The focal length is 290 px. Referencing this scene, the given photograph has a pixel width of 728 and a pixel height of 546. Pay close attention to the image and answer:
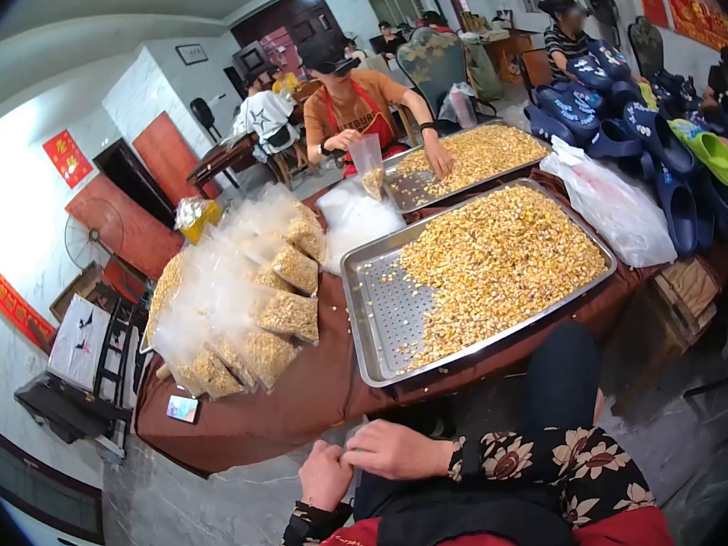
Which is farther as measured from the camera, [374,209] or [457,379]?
[374,209]

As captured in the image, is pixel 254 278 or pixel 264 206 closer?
pixel 254 278

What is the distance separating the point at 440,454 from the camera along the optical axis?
1.007 feet

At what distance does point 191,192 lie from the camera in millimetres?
4484

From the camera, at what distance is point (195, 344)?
67.1cm

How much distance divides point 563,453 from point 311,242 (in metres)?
0.776

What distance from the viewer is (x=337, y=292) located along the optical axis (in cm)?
75.0

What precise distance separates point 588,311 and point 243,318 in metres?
0.789

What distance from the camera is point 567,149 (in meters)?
0.684

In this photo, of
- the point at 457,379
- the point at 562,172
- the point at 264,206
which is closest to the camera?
the point at 457,379

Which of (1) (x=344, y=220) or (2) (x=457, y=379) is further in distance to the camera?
(1) (x=344, y=220)

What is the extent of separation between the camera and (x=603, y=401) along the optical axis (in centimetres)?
61.7

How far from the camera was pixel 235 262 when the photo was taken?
0.793m

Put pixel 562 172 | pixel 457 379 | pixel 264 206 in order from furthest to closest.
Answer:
pixel 264 206 > pixel 562 172 > pixel 457 379

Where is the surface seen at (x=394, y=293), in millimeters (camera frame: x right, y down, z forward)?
(73, 50, 683)

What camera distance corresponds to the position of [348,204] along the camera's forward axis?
3.346ft

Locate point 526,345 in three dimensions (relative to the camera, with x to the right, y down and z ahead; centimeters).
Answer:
(29.0, 13.4, 44.4)

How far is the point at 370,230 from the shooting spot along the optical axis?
84.8 cm

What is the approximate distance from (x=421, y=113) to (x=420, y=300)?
2.334 feet

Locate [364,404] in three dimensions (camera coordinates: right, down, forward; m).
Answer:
(0.000, 0.260, 0.525)

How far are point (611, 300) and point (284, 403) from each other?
0.765 m

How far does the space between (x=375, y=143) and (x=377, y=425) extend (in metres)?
0.823

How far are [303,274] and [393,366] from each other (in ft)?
1.143
